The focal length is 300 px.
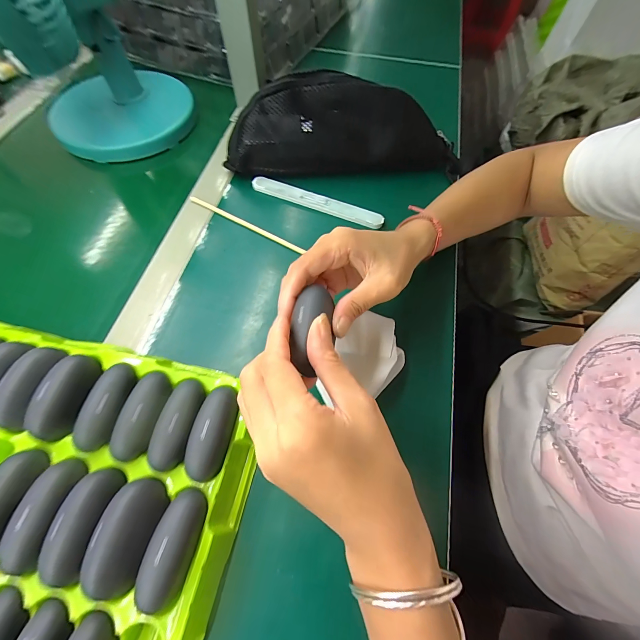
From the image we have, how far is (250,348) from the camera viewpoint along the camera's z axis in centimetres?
29.1

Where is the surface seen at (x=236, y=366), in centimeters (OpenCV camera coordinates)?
(-7.9, 4.5, 28.3)

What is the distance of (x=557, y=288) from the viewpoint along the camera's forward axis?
0.90m

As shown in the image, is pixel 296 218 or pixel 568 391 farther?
pixel 296 218

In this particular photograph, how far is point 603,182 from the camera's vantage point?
0.24 metres

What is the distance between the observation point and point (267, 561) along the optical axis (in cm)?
22.0

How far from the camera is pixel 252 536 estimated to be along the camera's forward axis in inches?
9.00

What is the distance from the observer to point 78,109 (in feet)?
1.37

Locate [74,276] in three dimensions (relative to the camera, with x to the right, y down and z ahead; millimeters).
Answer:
(-472, -85, 570)

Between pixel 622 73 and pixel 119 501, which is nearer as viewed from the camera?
pixel 119 501

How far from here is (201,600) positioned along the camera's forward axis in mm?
193

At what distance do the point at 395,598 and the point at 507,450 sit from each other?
0.905ft

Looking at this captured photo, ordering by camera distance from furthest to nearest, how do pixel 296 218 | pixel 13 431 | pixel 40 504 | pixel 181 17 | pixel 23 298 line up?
pixel 23 298, pixel 181 17, pixel 296 218, pixel 13 431, pixel 40 504

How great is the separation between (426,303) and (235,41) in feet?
1.36

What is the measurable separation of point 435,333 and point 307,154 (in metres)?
0.27

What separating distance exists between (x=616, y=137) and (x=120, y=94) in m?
0.60

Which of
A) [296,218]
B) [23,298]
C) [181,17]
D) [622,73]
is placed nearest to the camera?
[296,218]

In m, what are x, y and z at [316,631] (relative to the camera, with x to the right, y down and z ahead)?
(-0.002, 0.211, 0.201)

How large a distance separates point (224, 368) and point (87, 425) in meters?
0.11

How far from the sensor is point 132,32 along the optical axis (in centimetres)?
50.1

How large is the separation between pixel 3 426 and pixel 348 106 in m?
0.46

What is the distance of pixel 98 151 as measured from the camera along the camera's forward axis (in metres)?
0.41

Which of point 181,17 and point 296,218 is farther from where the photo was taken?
point 181,17
